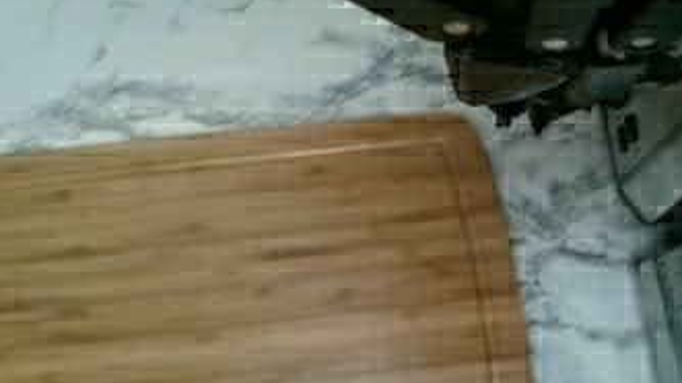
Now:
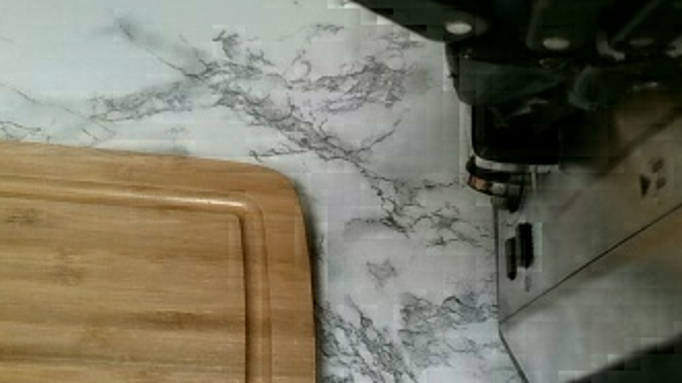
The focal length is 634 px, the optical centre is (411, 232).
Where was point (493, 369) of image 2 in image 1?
[615, 218]
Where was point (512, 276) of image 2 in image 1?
[624, 150]
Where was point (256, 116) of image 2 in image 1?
[427, 80]
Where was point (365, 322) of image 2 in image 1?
[527, 201]
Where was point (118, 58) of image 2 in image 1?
[331, 59]
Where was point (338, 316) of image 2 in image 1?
[509, 200]
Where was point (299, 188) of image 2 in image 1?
[467, 122]
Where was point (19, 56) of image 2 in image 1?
[270, 70]
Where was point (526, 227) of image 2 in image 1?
[630, 117]
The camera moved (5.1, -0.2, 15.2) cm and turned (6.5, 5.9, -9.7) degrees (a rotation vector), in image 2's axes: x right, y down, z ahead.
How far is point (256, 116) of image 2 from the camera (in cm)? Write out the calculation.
Match in image 1: (427, 80)
Lens distortion: small
Corrected for the turn = (427, 80) rotated by (-6.5, -5.9, 9.7) degrees = (381, 153)
Shift in x = 381 - 256 = 125 px
Pixels from centre = 381 - 411 = -30 px
Depth = (focal length * move right - pixels from centre * move ahead) / shift = (634 * 5.1 - (-30) * 15.2) / 125 = (3233.4 - (-456)) / 125 = 3689.4 / 125 = 29.5 cm
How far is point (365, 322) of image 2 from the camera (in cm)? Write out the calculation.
Match in image 1: (527, 201)
Lens distortion: small
Corrected for the turn = (527, 201) rotated by (-6.5, -5.9, 9.7) degrees = (458, 287)
Shift in x = 458 - 365 = 93 px
Pixels from centre = 458 - 411 = 47 px
Depth = (focal length * move right - pixels from centre * move ahead) / shift = (634 * 5.1 - 47 * 15.2) / 93 = (3233.4 - 714.4) / 93 = 2519 / 93 = 27.1 cm
